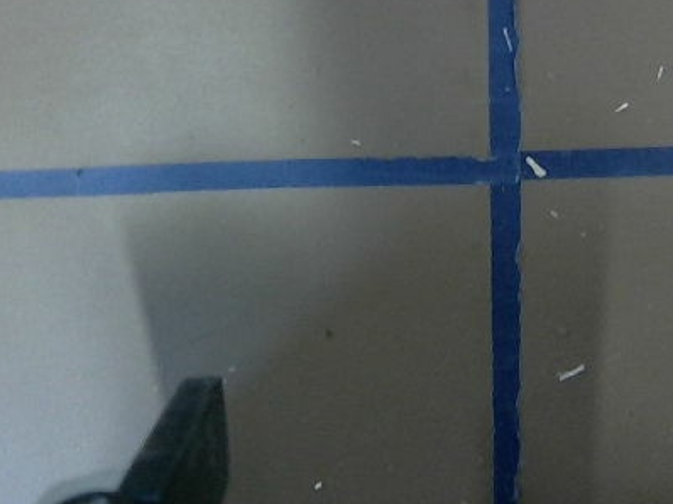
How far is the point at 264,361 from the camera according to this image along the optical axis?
291 millimetres

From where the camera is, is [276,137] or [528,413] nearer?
[276,137]

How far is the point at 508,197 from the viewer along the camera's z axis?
0.822ft

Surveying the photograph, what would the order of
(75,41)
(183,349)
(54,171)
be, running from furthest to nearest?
(183,349), (54,171), (75,41)

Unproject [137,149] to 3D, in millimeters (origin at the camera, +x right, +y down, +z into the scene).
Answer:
(-65, -34, 263)

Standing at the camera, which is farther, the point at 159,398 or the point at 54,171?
the point at 159,398

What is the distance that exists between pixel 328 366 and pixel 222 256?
0.055 metres

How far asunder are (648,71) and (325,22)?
0.323 ft

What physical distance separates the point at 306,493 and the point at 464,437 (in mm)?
66

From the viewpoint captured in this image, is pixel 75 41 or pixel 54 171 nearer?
pixel 75 41

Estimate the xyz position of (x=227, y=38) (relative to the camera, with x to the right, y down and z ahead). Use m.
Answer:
(-0.034, -0.066, 0.243)

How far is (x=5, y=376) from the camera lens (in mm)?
310

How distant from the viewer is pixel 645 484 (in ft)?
0.950

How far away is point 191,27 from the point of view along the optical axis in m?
0.243

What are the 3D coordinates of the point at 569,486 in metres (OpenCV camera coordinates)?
(0.086, 0.087, 0.295)

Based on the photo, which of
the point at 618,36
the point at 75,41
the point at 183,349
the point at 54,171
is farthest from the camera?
the point at 183,349

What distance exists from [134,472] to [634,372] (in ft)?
0.668

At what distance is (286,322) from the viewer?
283mm

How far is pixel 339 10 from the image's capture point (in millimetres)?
234

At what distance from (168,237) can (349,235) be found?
6.2cm

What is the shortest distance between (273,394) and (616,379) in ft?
0.403

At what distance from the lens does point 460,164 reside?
0.248 metres

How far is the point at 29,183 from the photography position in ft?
0.901
